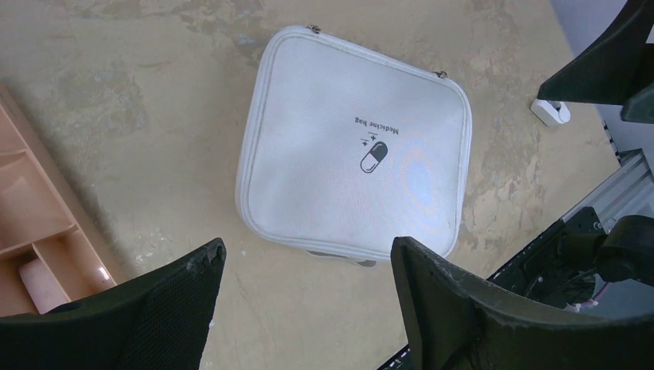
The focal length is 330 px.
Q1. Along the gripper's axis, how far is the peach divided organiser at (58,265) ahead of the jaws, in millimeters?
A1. 65 millimeters

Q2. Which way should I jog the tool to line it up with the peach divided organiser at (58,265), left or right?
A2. left

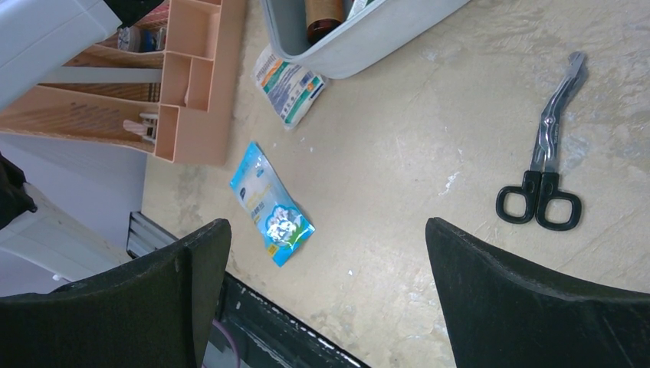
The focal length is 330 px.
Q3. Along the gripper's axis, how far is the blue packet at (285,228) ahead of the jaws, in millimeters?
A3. 160 millimeters

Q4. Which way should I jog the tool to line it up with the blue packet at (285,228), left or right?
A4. left

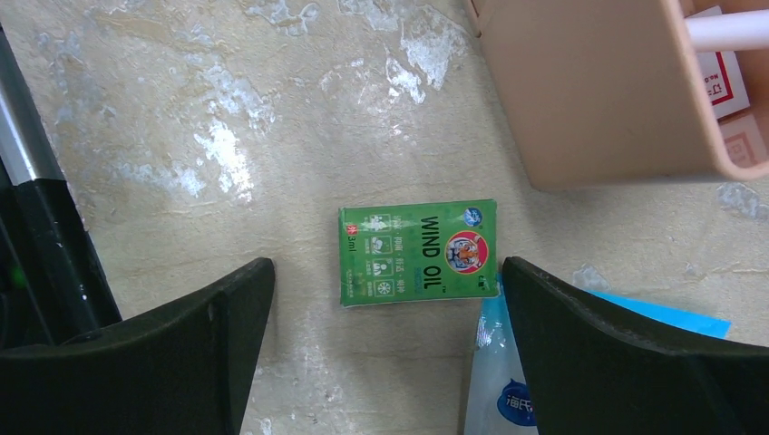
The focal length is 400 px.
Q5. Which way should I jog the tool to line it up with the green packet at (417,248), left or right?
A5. right

